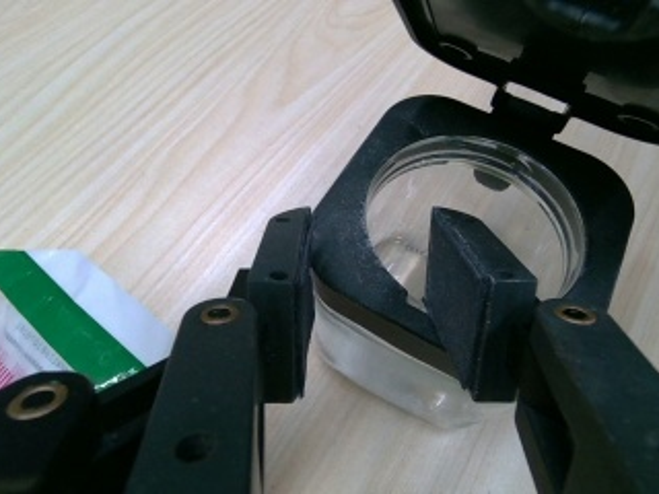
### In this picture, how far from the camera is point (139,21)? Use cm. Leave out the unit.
28.5

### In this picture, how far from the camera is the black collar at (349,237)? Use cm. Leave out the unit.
11.2

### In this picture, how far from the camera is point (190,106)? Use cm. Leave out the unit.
24.9

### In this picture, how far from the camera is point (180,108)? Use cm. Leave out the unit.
24.8

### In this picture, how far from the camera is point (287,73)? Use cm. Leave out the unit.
26.2

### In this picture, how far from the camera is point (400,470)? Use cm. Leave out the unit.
16.0

